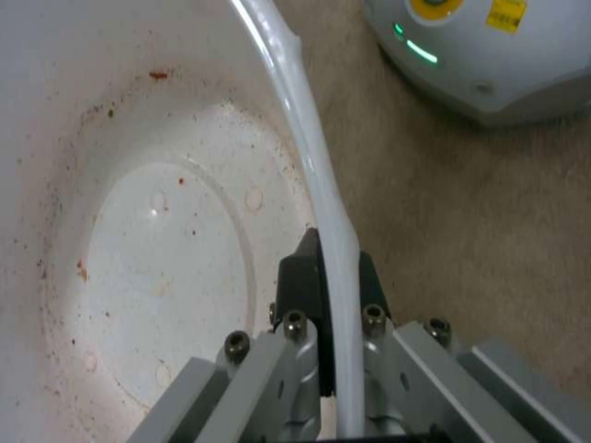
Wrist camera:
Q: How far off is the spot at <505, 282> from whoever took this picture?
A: 0.577 m
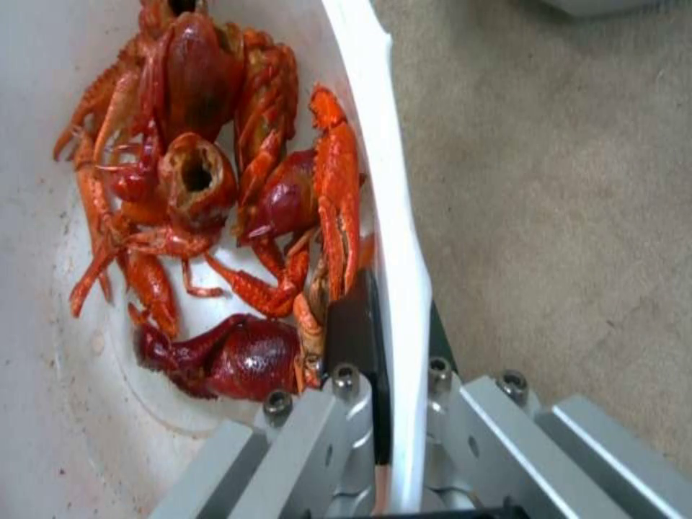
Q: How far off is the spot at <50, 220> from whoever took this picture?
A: 0.189 m
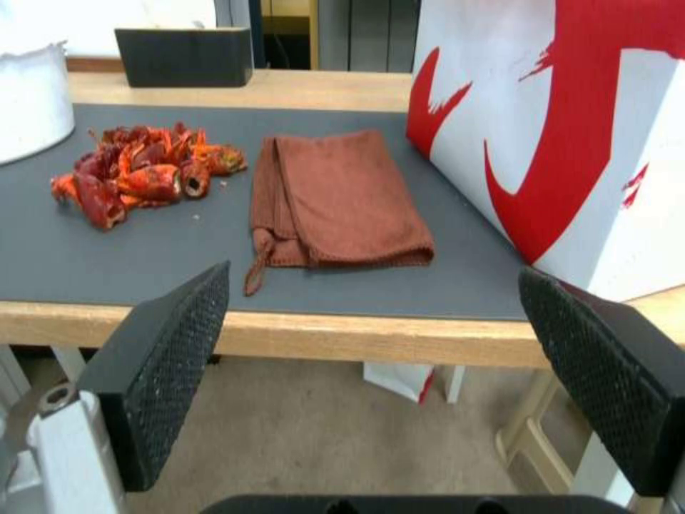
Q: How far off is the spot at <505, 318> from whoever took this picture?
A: 0.243 m
